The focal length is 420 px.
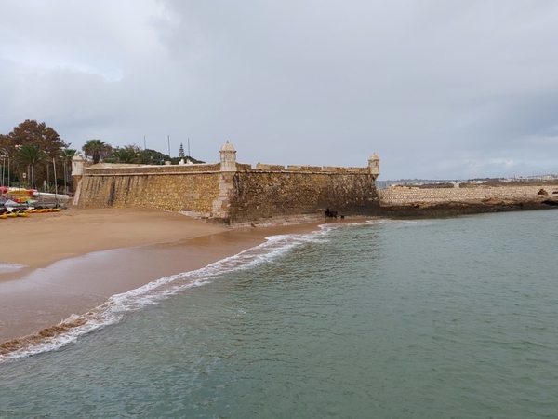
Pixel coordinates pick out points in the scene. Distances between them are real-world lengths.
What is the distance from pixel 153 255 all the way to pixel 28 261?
403 cm

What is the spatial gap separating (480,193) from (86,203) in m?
38.4

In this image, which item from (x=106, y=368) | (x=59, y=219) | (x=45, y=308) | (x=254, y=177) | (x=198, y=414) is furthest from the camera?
(x=254, y=177)

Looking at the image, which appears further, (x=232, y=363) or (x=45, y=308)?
(x=45, y=308)

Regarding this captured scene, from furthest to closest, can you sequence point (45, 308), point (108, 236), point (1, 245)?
point (108, 236) → point (1, 245) → point (45, 308)

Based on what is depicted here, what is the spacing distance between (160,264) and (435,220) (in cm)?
2641

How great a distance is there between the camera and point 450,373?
653cm

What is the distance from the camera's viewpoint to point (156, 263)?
1439 centimetres

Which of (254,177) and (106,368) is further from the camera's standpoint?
(254,177)

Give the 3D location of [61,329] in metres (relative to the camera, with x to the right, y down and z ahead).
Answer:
(-4.11, 2.26, 8.00)

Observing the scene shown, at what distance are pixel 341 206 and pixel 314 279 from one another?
21362 mm

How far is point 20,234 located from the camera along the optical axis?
17312 mm

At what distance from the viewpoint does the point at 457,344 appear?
764 cm

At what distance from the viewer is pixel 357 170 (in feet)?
116

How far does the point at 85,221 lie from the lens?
71.6 feet

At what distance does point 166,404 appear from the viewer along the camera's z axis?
5691mm

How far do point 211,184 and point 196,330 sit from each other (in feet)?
58.4

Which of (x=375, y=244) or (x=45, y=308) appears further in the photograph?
(x=375, y=244)

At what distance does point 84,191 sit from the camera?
31.2 m

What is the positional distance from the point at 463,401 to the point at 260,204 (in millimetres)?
22077

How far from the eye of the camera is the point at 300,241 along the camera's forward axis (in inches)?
829

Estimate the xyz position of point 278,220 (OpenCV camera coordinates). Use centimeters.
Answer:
(-3, 72, 2852)

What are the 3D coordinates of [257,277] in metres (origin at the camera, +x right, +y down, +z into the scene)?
(-0.67, 2.06, 12.88)
